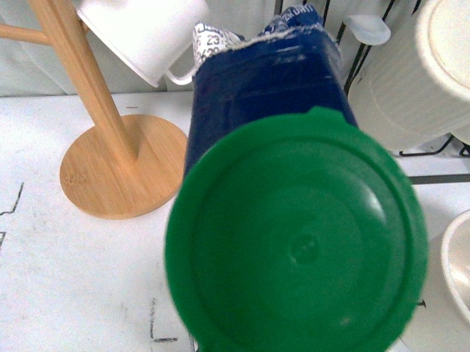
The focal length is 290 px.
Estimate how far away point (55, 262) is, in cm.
23.9
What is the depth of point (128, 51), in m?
0.179
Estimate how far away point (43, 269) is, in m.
0.236
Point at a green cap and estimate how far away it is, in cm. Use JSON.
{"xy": [296, 251], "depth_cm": 6.0}
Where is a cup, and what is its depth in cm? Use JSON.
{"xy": [438, 328], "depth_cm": 16.4}
